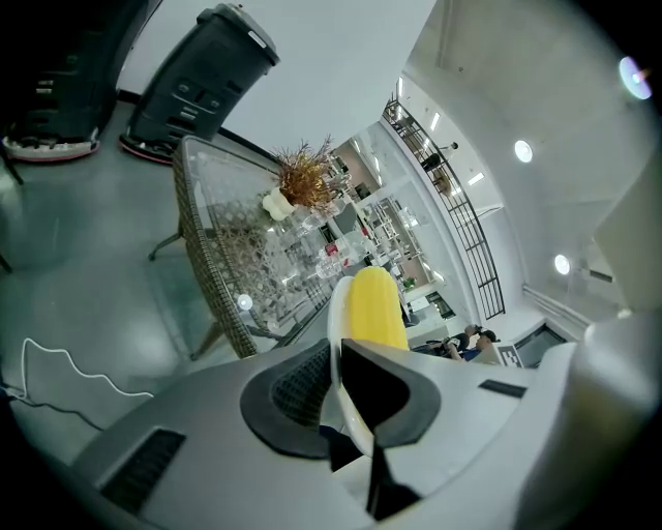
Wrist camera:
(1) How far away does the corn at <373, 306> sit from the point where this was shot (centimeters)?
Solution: 12.9 centimeters
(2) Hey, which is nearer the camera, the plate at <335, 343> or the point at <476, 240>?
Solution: the plate at <335, 343>
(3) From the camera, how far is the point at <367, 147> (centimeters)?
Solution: 427.4 centimeters
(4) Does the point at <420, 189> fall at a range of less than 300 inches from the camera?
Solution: yes
